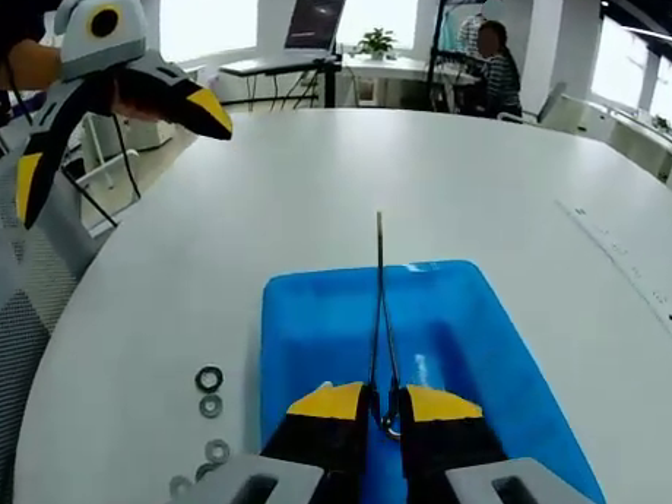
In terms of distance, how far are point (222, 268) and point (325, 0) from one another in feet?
2.764

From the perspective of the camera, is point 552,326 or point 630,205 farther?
point 630,205

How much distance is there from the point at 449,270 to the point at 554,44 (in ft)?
14.350

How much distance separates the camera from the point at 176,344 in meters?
0.189

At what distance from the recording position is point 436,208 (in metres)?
0.322

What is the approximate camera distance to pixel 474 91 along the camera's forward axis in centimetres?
190.9

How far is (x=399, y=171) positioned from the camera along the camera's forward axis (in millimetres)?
395

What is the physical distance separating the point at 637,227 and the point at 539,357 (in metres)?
0.355

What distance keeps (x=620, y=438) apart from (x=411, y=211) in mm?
287

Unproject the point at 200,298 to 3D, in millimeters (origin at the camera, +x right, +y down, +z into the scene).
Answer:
(-106, 36, 223)

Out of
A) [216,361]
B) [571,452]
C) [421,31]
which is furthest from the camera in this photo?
[421,31]

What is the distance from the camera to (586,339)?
0.564 ft

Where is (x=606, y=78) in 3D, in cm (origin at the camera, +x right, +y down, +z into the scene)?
(413.6, -282.6, 284.8)

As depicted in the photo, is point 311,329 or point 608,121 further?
point 608,121

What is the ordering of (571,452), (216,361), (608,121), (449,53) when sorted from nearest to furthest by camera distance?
(571,452), (216,361), (449,53), (608,121)

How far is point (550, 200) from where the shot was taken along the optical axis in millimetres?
344

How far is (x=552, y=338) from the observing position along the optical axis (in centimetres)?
18.0

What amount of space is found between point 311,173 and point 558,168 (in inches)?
17.64

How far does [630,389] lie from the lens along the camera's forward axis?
0.129 meters

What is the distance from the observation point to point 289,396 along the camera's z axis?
0.159m

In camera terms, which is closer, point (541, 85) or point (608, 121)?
point (608, 121)

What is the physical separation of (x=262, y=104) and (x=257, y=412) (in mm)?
4478

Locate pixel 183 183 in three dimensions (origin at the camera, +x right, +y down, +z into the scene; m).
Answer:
(-0.214, -0.092, 0.383)
